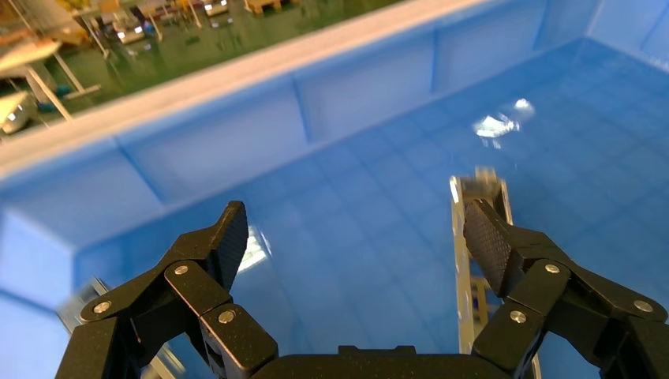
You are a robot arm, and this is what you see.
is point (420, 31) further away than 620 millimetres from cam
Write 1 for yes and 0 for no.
0

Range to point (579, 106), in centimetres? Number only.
28.6

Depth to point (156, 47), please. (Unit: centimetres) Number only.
325.2

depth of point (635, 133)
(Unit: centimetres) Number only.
26.2

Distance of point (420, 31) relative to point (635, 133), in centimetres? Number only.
18.4

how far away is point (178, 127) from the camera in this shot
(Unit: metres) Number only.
0.219

